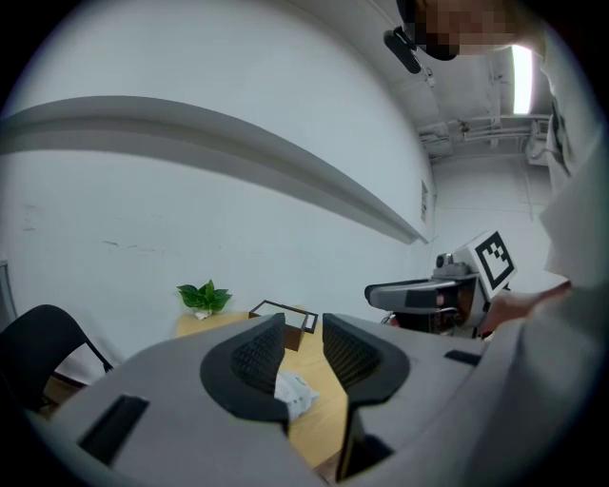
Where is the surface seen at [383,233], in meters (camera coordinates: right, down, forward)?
(0.759, -0.092, 1.294)

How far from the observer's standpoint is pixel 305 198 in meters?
0.766

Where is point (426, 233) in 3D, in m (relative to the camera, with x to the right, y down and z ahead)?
(2.016, -0.156, 1.957)

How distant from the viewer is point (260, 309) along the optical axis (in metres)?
0.528

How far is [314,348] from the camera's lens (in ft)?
1.559

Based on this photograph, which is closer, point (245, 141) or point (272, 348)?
point (272, 348)

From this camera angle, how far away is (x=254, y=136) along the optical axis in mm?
481

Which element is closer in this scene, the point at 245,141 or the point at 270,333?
the point at 270,333

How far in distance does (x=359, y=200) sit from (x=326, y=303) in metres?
0.791

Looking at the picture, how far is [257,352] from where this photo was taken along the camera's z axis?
0.239 ft

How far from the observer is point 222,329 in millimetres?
76

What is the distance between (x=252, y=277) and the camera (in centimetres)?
64.5

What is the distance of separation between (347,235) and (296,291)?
0.522 m

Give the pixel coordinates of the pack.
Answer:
(295,392)

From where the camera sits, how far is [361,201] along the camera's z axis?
103.2 centimetres

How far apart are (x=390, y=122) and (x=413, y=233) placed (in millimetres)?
1427

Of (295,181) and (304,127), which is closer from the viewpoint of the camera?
(304,127)

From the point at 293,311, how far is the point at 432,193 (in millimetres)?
3186
